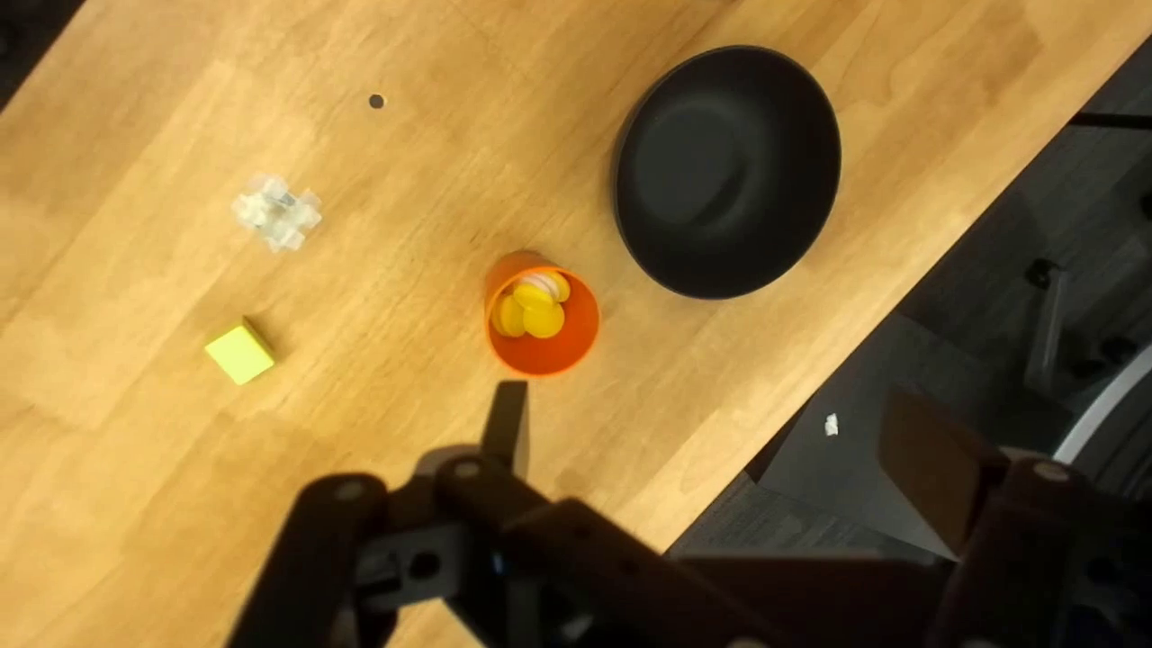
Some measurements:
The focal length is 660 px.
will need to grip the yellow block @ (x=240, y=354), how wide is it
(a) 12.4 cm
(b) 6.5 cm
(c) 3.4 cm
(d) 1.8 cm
c

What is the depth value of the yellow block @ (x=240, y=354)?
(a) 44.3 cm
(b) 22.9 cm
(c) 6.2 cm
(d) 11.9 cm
a

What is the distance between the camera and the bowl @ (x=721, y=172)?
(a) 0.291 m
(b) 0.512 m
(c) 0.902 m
b

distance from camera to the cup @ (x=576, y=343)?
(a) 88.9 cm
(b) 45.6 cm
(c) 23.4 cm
b

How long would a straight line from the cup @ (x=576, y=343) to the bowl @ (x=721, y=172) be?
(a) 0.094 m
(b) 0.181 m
b

